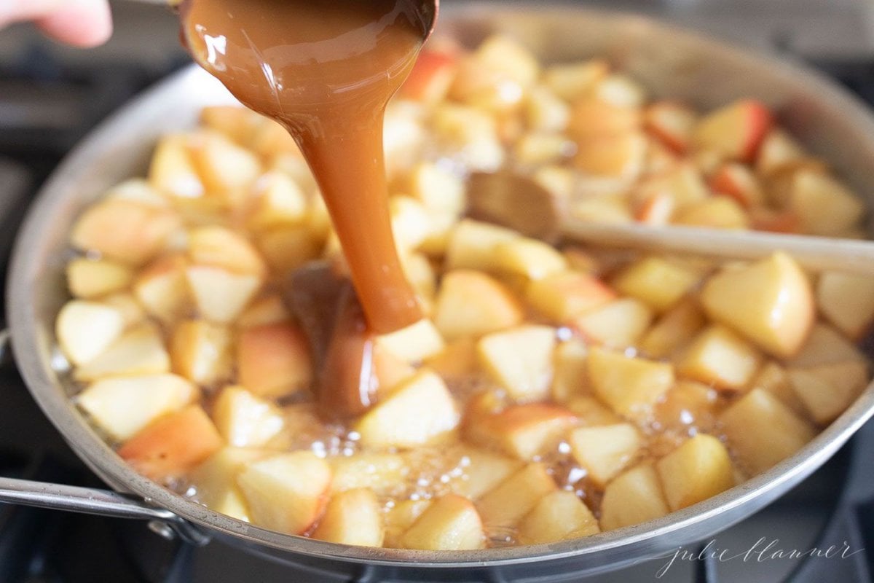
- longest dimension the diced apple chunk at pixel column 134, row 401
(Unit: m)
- It measures roughly 0.033 metres.
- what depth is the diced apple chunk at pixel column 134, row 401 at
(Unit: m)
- It's about 0.355 metres away.
